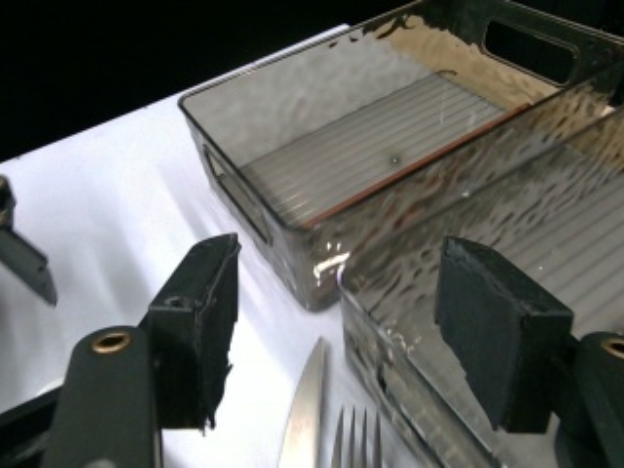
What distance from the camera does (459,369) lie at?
0.22 m

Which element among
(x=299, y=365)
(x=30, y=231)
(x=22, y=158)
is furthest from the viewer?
(x=22, y=158)

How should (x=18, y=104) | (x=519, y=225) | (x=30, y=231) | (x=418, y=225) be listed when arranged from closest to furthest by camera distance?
(x=418, y=225), (x=519, y=225), (x=30, y=231), (x=18, y=104)

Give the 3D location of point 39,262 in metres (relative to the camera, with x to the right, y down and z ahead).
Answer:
(-0.134, 0.014, 0.202)

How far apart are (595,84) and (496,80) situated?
0.12 m

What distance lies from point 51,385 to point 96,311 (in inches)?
1.96

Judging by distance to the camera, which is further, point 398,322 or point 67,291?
point 67,291

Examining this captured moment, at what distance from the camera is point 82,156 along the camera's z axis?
0.38 meters

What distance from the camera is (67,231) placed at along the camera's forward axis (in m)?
0.32

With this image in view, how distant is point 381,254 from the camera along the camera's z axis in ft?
0.61

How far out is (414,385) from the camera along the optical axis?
15.4 centimetres

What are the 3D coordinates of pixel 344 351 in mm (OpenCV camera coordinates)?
(17, 65, 235)

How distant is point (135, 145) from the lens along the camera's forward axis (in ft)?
1.25

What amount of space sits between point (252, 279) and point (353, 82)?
0.20m

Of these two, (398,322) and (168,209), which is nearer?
(398,322)

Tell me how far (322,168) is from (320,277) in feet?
0.43

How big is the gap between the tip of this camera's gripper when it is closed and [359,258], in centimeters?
6.8

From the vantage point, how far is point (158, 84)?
21.49 inches

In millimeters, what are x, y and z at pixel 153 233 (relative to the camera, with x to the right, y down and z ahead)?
(-118, -1, 309)

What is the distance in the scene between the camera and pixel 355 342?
19.4cm

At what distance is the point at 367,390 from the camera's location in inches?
8.55

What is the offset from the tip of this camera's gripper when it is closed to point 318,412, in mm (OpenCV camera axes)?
(-1, 82, 97)

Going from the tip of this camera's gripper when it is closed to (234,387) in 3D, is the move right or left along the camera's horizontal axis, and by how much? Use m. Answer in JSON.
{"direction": "left", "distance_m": 0.046}

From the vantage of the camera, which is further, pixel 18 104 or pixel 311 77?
pixel 18 104

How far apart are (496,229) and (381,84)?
0.19 m

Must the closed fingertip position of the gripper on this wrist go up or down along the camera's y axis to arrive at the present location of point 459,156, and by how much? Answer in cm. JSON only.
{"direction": "up", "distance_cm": 4.8}

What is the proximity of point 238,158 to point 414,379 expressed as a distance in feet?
0.79
